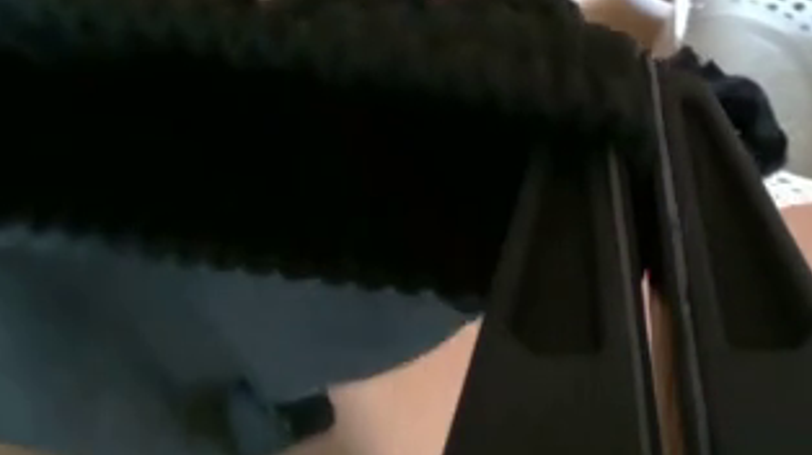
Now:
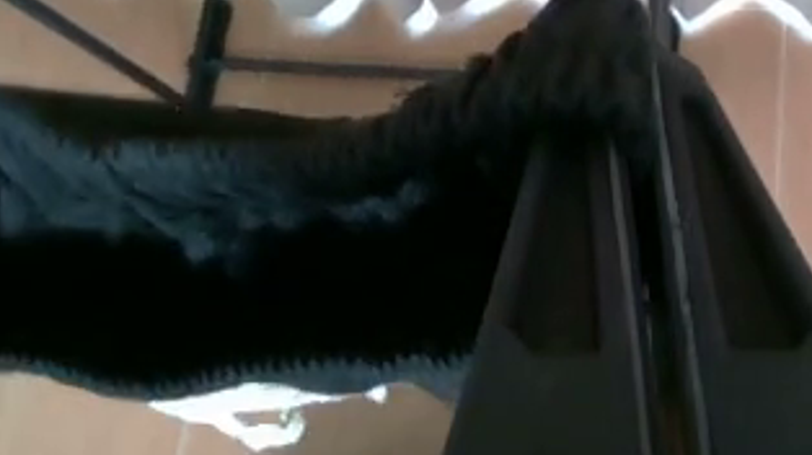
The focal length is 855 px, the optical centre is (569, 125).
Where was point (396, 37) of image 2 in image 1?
out of view
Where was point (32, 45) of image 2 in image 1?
out of view
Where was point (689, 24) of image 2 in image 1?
out of view
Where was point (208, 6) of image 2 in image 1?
out of view
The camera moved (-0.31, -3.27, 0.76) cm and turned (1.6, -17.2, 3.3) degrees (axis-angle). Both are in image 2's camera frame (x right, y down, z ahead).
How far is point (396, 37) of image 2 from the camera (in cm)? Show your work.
Same point in image 1: out of view, so can't triangulate
Estimated depth ≈ 142.3 cm
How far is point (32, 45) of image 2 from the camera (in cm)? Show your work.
Same point in image 1: out of view, so can't triangulate
Estimated depth ≈ 149.7 cm
